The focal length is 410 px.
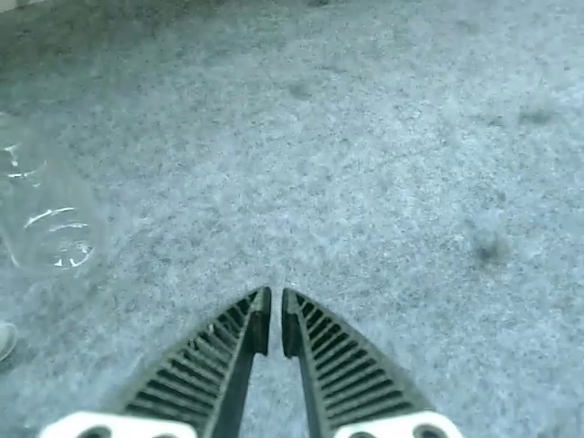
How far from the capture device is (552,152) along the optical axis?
23.8 centimetres

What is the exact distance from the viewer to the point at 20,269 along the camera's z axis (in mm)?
205

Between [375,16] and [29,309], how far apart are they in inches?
11.91

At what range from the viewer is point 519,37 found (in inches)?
12.00

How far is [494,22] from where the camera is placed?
317 millimetres

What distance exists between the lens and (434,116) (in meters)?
0.259

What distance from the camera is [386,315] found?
18.6 centimetres

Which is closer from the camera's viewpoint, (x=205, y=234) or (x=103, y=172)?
(x=205, y=234)

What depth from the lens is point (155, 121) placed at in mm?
263

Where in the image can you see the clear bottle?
(46,228)

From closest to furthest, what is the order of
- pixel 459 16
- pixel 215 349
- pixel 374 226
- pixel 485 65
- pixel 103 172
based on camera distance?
1. pixel 215 349
2. pixel 374 226
3. pixel 103 172
4. pixel 485 65
5. pixel 459 16

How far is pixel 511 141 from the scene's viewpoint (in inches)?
9.61

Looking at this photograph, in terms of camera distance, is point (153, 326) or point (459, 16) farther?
point (459, 16)

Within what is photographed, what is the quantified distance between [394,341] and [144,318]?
11.3 centimetres

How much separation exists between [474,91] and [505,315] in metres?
0.155

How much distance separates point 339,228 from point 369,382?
129 mm

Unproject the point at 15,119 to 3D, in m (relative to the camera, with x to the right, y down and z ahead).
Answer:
(-0.187, -0.066, 0.268)

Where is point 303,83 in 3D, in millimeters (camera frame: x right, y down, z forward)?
(1, -93, 281)
